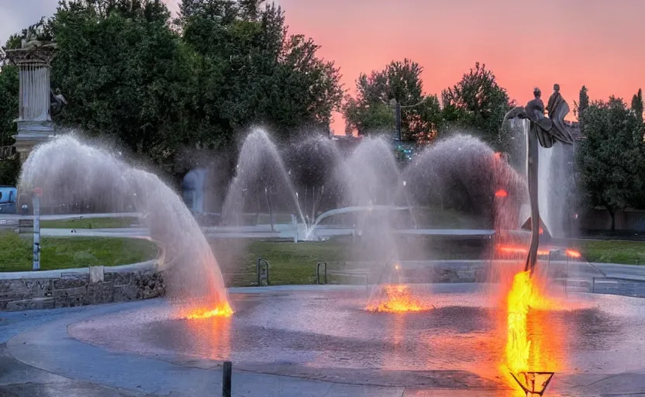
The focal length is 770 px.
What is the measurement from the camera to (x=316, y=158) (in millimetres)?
57875

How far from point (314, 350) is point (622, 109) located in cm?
5663

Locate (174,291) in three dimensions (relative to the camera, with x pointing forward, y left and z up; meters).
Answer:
(17.38, 3.34, -2.08)

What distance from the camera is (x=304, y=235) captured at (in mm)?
37375

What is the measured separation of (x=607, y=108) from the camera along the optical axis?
2490 inches

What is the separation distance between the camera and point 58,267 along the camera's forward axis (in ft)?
58.2

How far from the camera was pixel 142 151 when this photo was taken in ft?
181

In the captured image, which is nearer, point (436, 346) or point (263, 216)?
point (436, 346)

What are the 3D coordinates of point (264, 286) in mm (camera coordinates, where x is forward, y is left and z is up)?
(19891, 1487, -2266)

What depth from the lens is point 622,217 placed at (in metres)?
65.0

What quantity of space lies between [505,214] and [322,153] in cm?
1859

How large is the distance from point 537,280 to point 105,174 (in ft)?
73.3

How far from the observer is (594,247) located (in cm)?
3422

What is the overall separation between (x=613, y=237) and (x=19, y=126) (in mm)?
37622

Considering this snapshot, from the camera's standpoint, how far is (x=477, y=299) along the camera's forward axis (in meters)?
17.7

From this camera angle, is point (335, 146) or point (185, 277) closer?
point (185, 277)

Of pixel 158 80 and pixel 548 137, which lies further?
pixel 158 80

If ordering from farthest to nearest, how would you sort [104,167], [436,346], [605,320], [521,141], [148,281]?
1. [521,141]
2. [104,167]
3. [148,281]
4. [605,320]
5. [436,346]

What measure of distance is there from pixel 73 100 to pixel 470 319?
1591 inches

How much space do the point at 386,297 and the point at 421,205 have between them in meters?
43.7

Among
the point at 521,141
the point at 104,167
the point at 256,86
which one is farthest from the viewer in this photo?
the point at 256,86

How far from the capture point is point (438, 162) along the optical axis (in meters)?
56.7

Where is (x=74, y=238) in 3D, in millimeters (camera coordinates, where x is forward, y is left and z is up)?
(23844, 7645, -1232)
